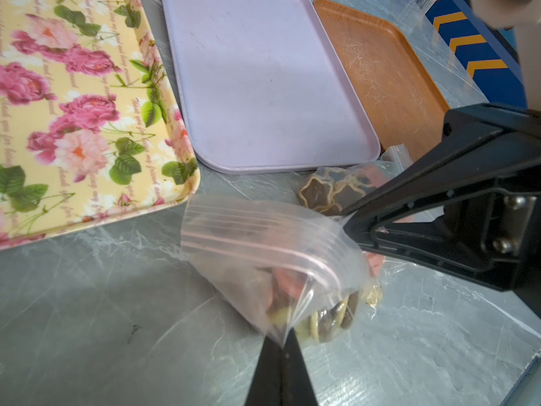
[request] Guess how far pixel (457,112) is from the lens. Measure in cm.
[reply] 13.3
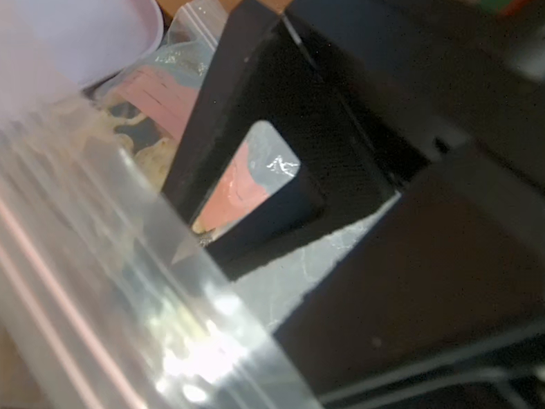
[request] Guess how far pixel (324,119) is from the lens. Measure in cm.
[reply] 12.3
